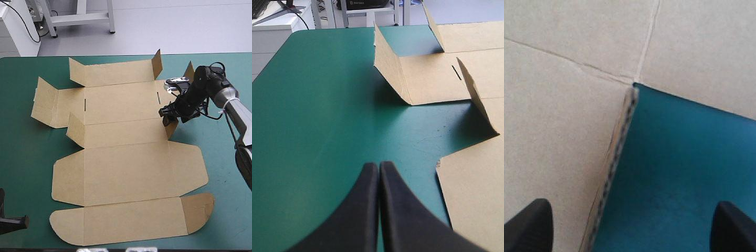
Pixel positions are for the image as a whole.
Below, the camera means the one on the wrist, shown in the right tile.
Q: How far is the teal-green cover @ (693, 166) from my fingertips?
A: 47 millimeters.
